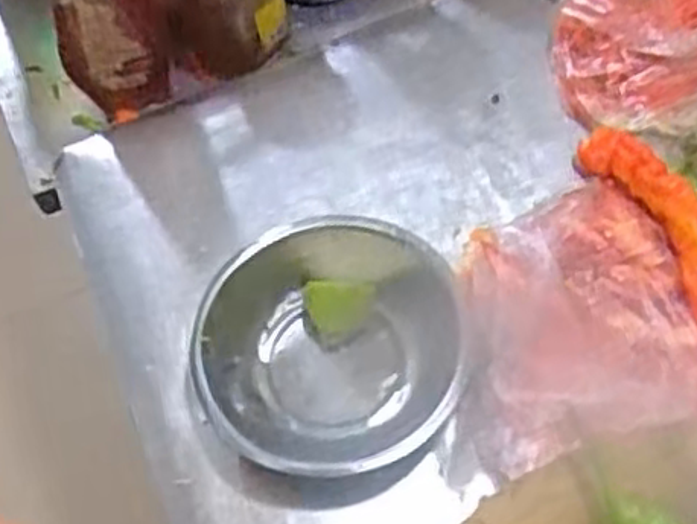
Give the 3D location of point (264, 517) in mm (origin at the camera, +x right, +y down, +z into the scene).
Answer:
(-50, 151, 596)

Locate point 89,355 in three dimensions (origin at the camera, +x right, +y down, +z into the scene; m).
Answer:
(-0.381, 0.137, 1.491)

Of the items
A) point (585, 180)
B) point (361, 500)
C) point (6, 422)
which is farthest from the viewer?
point (6, 422)

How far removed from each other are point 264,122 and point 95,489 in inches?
31.78

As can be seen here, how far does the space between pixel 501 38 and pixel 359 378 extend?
11.36 inches

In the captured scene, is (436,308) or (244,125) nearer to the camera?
(436,308)

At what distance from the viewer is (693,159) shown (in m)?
0.66

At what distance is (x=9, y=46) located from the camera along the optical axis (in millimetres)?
821

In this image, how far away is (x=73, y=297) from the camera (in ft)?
5.07

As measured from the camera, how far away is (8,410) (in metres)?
1.50

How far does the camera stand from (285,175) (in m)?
0.70

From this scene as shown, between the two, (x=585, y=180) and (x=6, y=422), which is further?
(x=6, y=422)

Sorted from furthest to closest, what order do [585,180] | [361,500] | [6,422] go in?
[6,422] > [585,180] > [361,500]

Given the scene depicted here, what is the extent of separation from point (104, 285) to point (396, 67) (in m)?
0.27

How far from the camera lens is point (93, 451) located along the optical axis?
1386 mm

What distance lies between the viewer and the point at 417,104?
0.73 m

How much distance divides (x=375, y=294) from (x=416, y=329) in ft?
0.12

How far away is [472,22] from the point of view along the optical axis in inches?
29.73

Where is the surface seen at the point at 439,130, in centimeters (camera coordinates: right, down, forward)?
(6.5, -9.5, 71.7)

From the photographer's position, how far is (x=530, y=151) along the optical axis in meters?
0.70

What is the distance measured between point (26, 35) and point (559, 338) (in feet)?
1.74

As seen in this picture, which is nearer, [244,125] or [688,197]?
[688,197]

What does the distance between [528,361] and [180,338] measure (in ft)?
0.73
